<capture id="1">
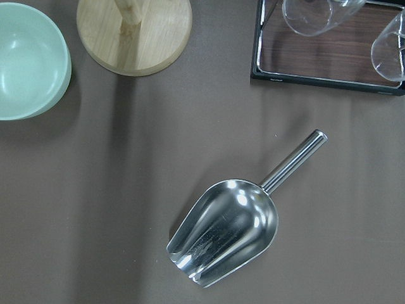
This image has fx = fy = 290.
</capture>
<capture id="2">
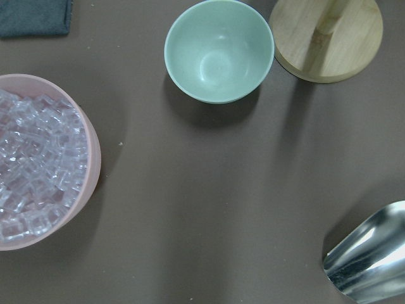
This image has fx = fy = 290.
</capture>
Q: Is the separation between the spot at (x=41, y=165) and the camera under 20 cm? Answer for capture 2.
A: no
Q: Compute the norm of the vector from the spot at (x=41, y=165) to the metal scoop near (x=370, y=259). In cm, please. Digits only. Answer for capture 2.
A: 41.9
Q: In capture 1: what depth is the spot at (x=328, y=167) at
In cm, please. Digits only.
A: 38.9
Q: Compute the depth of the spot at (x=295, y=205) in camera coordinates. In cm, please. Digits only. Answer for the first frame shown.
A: 38.4
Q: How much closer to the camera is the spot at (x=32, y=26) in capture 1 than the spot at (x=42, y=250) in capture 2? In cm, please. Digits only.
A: 5.8
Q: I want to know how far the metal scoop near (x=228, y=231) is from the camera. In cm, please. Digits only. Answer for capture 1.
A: 36.0
